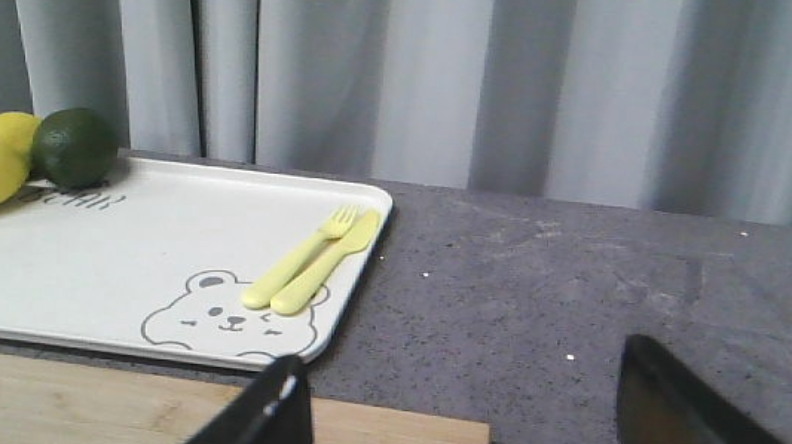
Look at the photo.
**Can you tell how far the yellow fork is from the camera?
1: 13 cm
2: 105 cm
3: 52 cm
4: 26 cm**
3: 52 cm

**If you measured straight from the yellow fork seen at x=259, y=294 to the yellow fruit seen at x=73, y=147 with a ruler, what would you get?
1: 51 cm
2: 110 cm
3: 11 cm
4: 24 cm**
4: 24 cm

